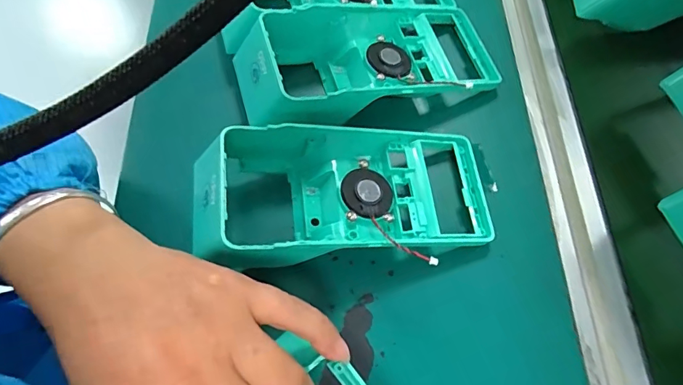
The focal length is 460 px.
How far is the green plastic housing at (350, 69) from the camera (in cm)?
33.1
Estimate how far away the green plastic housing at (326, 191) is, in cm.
28.9
